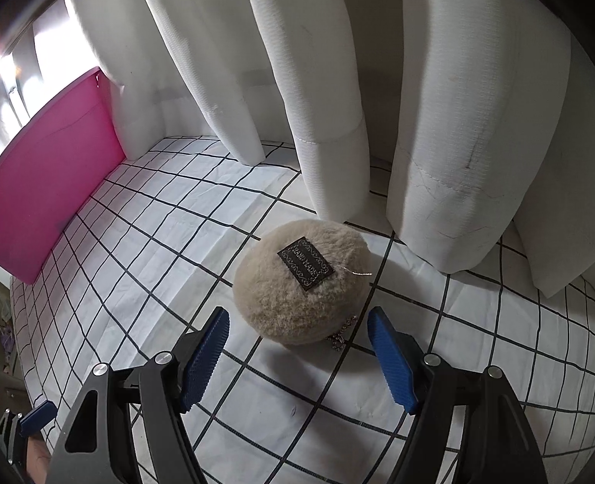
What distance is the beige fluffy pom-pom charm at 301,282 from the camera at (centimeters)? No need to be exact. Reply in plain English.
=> The beige fluffy pom-pom charm at 301,282 sits 10 cm from the camera.
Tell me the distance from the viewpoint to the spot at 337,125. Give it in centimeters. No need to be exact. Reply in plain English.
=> The range from the camera to the spot at 337,125 is 11 cm.
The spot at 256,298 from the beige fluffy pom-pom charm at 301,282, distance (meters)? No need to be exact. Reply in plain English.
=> The segment joining the spot at 256,298 and the beige fluffy pom-pom charm at 301,282 has a length of 0.02 m.
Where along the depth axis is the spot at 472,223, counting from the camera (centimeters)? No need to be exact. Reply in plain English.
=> From the viewpoint of this photo, the spot at 472,223 is 10 cm away.
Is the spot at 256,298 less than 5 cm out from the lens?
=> no
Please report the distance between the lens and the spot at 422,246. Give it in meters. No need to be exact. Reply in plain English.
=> The distance between the lens and the spot at 422,246 is 0.13 m.
